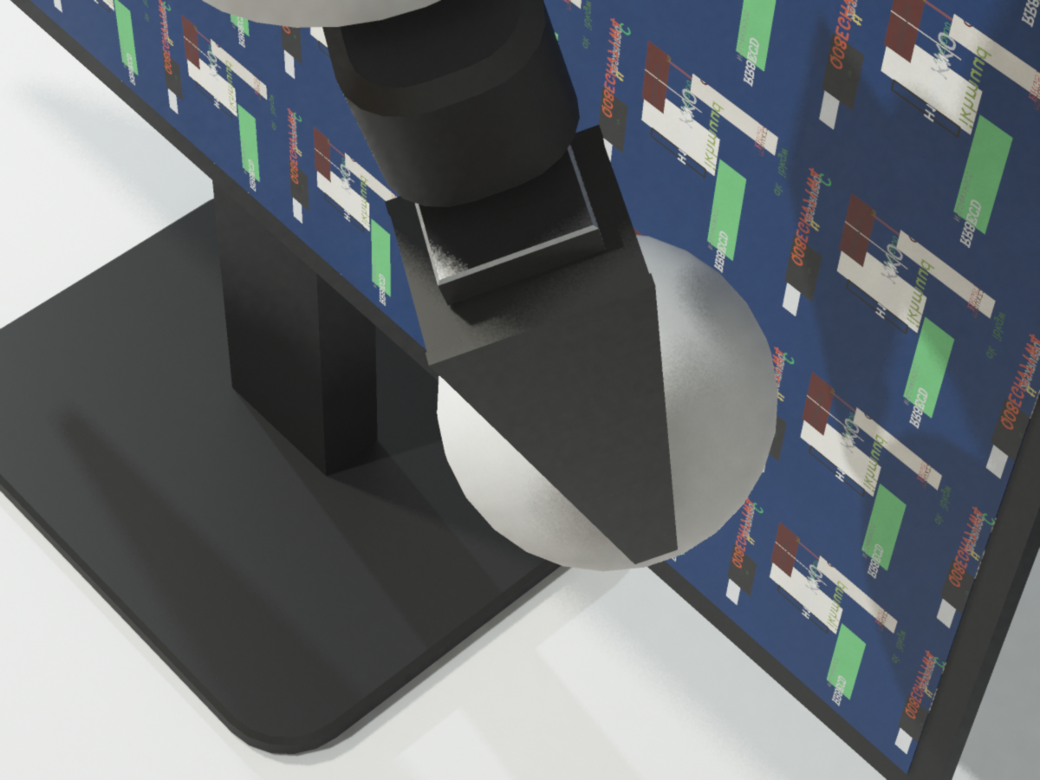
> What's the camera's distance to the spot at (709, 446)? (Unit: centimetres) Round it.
About 44 cm
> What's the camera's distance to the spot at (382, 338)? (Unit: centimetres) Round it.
About 91 cm
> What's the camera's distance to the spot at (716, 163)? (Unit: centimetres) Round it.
About 55 cm
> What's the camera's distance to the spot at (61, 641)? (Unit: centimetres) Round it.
About 83 cm
